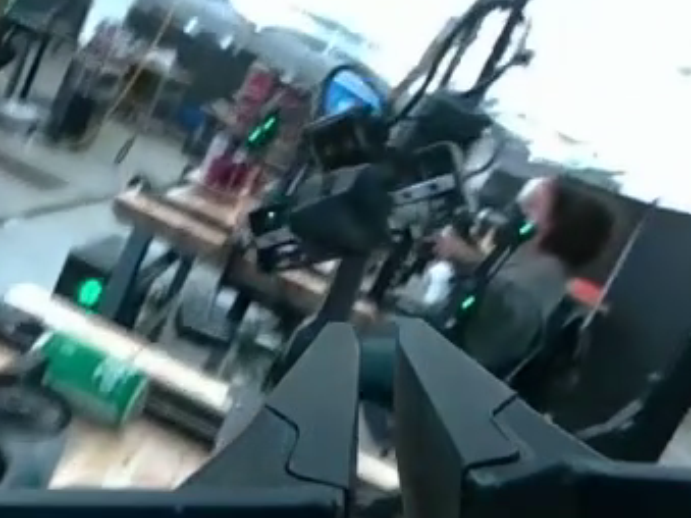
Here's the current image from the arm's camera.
With the spot at <192, 211> set to zero depth, the spot at <237, 343> sits at 0.98 m.
Looking through the camera, the spot at <98, 139> is about 5.36 m away.
Relative to the camera, the spot at <463, 423> sits at a depth of 0.07 m.
The spot at <186, 190> sits 2.12 m from the camera.
The z-distance from the camera to the spot at <477, 359> is 2.11 m.
